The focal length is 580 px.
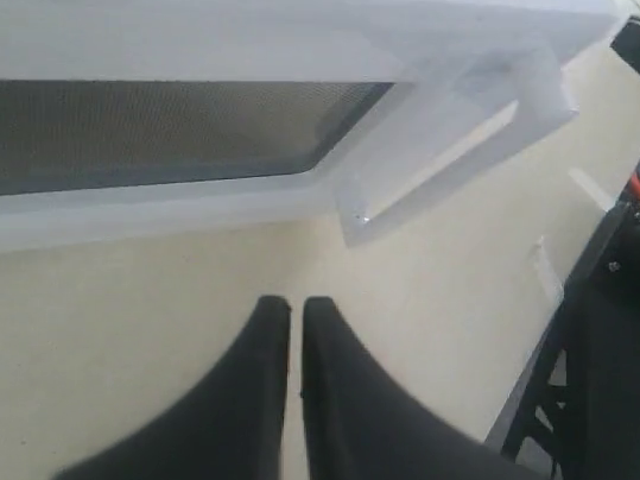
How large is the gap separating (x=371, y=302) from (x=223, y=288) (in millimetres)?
116

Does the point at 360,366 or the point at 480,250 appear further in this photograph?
the point at 480,250

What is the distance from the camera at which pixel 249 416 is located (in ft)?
0.242

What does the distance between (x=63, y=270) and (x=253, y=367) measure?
32.5 cm

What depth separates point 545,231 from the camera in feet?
1.797

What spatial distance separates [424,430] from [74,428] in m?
0.335

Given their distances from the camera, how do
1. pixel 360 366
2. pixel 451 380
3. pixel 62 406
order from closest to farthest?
1. pixel 360 366
2. pixel 62 406
3. pixel 451 380

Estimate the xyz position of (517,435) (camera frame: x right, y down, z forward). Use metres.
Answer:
(0.153, 0.151, 0.469)

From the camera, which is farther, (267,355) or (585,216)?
(585,216)

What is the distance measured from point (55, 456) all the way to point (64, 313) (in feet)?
0.271

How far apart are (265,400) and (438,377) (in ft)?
1.300

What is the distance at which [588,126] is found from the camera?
0.619 meters

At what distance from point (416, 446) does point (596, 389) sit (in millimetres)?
504

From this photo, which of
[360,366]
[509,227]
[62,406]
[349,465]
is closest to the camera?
[349,465]

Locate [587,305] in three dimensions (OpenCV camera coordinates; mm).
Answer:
(236, 58, 529)

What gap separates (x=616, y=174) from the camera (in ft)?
2.001

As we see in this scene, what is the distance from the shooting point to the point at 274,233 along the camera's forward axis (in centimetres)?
44.1

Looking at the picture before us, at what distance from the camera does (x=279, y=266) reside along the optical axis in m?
0.434

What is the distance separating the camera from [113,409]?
361mm

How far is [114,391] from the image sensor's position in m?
0.364

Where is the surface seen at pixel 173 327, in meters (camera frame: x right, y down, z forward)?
(-0.097, 0.058, 0.389)

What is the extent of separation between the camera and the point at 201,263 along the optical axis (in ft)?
1.348
